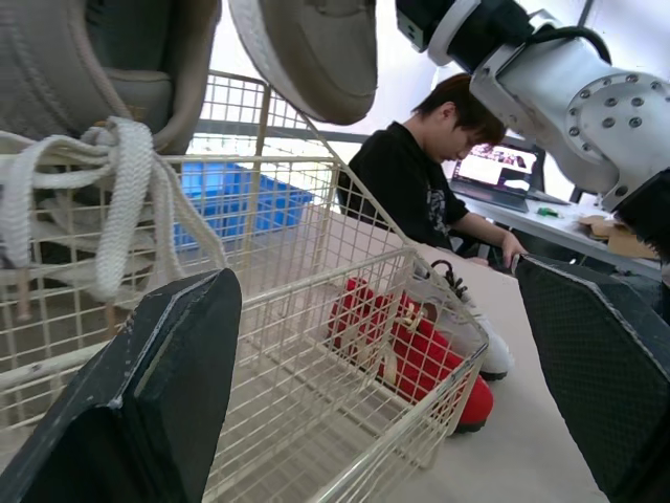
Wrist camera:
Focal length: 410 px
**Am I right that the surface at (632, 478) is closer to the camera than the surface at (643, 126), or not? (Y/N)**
Y

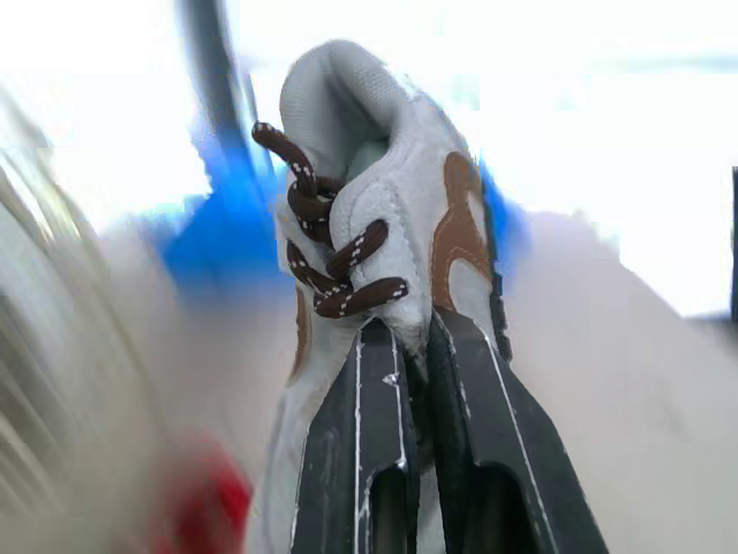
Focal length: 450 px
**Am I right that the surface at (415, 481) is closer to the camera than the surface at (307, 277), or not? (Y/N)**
Y

